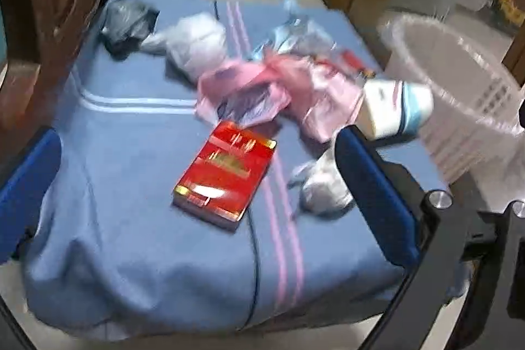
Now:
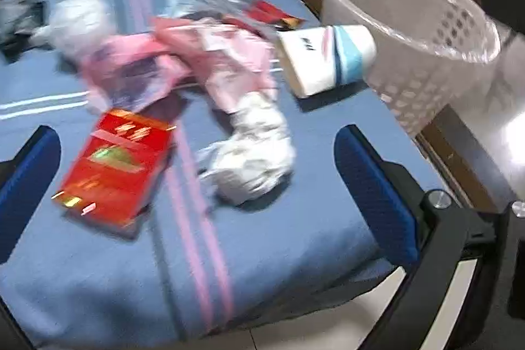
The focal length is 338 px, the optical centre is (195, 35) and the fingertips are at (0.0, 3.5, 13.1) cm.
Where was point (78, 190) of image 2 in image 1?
[196, 185]
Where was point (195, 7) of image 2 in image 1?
[297, 46]
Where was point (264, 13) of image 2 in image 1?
[351, 62]
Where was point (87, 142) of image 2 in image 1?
[202, 146]
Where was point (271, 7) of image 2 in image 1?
[355, 57]
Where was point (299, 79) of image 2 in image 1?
[373, 122]
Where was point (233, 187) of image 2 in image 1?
[324, 199]
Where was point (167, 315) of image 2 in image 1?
[249, 297]
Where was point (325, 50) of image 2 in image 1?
[395, 102]
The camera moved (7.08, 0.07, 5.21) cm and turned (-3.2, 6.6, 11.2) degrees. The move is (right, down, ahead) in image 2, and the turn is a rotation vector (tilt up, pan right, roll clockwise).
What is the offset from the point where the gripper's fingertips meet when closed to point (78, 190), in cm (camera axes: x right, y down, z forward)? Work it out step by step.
Same point in image 1: (196, 185)
Lens distortion: too large to triangulate
Depth ≈ 19.5 cm
Right of the camera ≈ -7.6 cm
Down from the camera ≈ 10.2 cm
Offset = (right, down, depth) - fingertips = (-7.6, 10.2, 19.5) - (0.0, 3.5, 13.1) = (-7.6, 6.7, 6.4) cm
Would closing now pinch that exact spot? no
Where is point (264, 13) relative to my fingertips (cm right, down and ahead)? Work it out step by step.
Same point in image 1: (351, 62)
Lens distortion: too large to triangulate
Depth ≈ 34.2 cm
Right of the camera = (x - centre x) · depth / focal length = (264 - 195) · 34.2 / 338 = 7.0 cm
Down from the camera = (y - centre y) · depth / focal length = (13 - 35) · 34.2 / 338 = -2.2 cm
Offset = (right, down, depth) - fingertips = (7.0, -2.2, 34.2) - (0.0, 3.5, 13.1) = (7.0, -5.7, 21.1) cm
Would closing now pinch that exact spot? no
